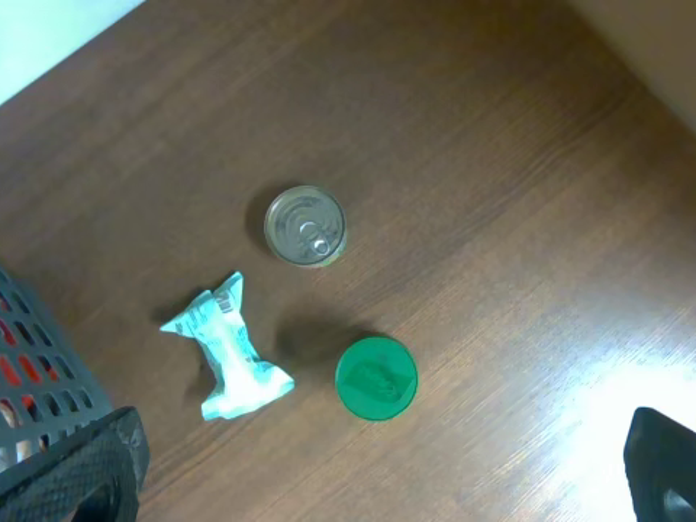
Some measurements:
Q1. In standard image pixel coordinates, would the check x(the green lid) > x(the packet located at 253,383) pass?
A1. yes

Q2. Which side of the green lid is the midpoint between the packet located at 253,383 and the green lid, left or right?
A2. left

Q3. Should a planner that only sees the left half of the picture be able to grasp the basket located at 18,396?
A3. yes

